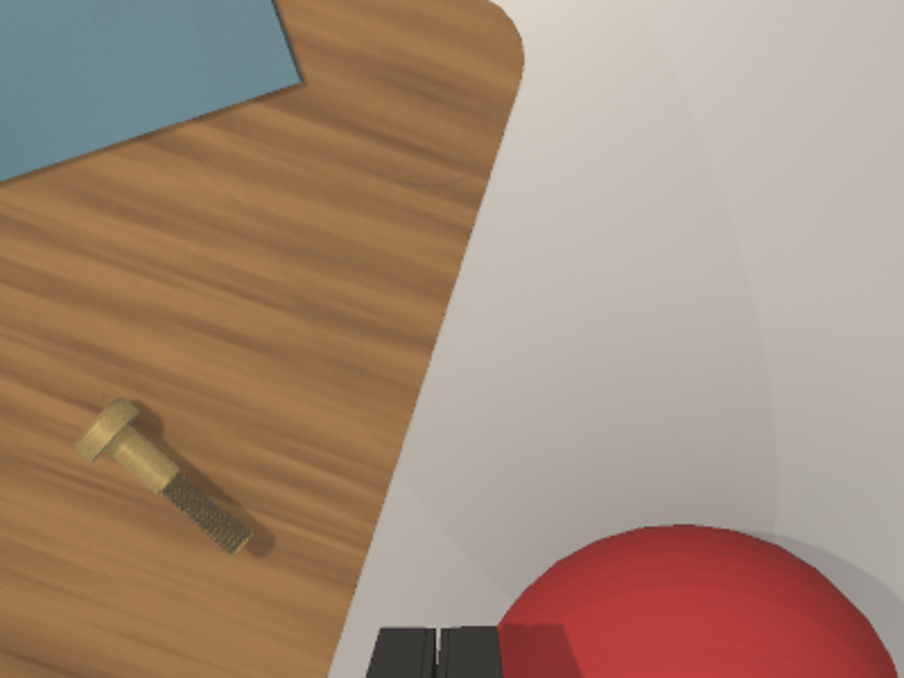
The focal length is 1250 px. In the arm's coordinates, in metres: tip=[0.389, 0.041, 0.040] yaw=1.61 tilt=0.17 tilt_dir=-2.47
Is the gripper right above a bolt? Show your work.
Bolt: pixel (157, 473)
Spot straight below the gripper: (496, 482)
Gap right in the image ≈ -0.056 m
Gap up in the image ≈ 0.003 m
Image right, in the arm's axes = (cos(yaw), sin(yaw)) = (cos(1.61), sin(1.61)) = (-0.039, 0.999)
Image up, in the arm's axes = (-sin(yaw), cos(yaw)) = (-0.999, -0.039)
Move = gap right × image right + gap up × image up = -0.056 × (-0.039, 0.999) + 0.003 × (-0.999, -0.039) = (-0.001, -0.056) m
Goal = tip + move = (0.389, 0.041) + (-0.001, -0.056) = (0.388, -0.015) m
Distance to move = √((-0.001)² + (-0.056)²) = 0.056 m
Lined up (within 0.02 m)? 0.056 ≥ 0.02, so no
